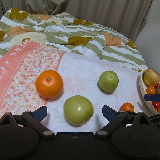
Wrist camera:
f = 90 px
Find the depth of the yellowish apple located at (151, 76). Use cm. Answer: About 25.2 centimeters.
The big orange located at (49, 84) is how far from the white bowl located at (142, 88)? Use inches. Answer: 10.4 inches or so.
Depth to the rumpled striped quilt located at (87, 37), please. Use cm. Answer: Close to 72.9 centimeters.
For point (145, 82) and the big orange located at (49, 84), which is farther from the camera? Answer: Point (145, 82) is the farther one.
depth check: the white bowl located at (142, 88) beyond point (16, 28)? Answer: No
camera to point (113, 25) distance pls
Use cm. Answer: About 114.5 centimeters from the camera.
